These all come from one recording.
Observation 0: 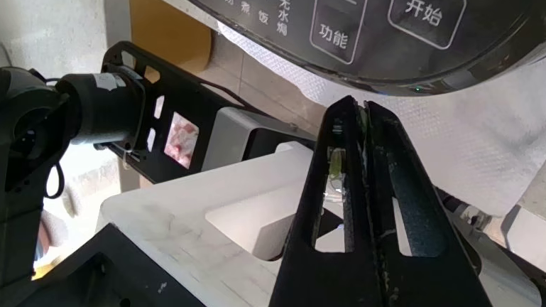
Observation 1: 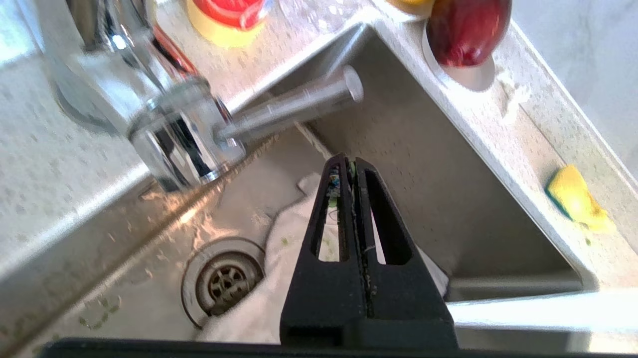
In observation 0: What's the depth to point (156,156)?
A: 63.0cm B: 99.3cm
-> A
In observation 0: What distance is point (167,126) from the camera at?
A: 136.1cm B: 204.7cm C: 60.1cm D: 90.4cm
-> C
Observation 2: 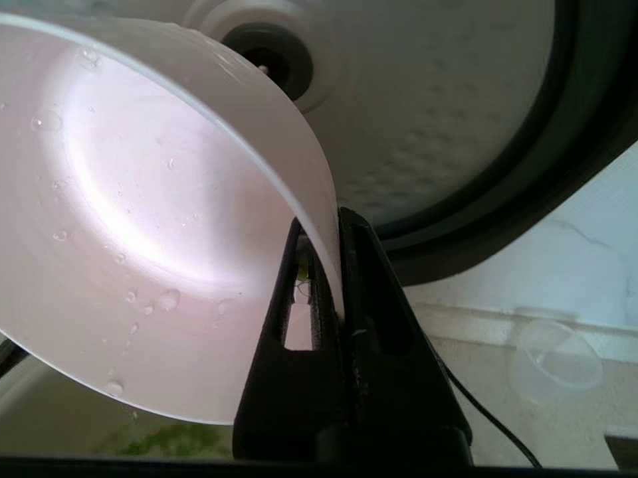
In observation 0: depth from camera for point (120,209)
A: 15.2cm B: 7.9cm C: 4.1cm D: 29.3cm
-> D
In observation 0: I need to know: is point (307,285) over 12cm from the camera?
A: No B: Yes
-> A
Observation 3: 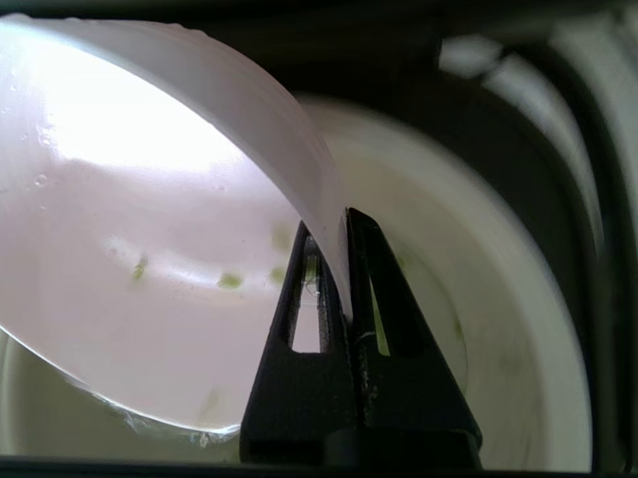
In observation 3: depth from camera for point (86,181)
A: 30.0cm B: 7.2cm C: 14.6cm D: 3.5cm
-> C
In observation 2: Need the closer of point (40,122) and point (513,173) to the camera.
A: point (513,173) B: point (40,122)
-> B
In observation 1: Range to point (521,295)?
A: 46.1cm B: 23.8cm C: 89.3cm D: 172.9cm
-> A
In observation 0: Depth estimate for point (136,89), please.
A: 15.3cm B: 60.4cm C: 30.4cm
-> B
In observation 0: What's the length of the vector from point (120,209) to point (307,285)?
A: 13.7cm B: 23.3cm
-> B
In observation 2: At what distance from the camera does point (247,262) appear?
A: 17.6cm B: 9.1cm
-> A
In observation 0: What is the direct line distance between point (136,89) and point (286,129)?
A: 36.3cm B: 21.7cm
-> B
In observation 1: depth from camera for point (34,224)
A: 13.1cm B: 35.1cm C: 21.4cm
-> C
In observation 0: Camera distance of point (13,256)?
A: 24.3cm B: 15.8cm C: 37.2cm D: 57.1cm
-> D
